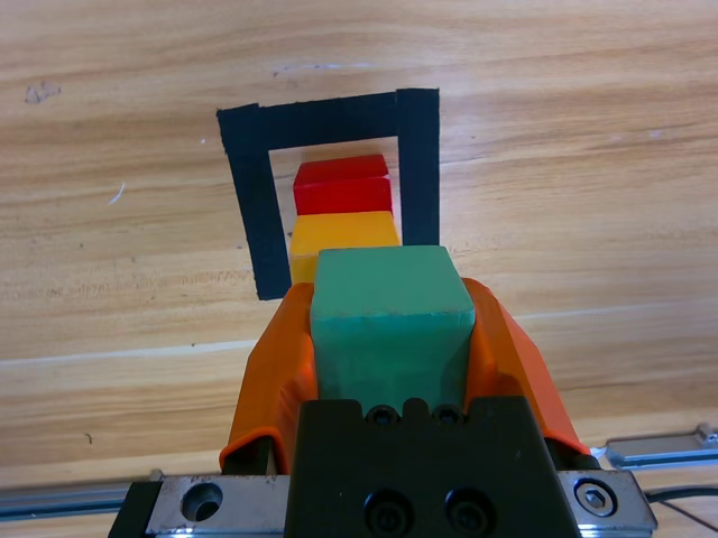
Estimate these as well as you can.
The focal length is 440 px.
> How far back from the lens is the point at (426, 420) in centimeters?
7.8 cm
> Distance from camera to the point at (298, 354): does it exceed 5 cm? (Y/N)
Y
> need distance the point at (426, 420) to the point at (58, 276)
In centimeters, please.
24.1 cm
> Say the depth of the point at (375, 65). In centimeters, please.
19.5 cm
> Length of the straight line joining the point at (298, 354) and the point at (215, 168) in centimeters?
14.1 cm
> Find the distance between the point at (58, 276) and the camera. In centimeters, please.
24.0 cm
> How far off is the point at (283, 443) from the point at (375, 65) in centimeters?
16.7 cm
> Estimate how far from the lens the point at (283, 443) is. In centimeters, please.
8.9 cm
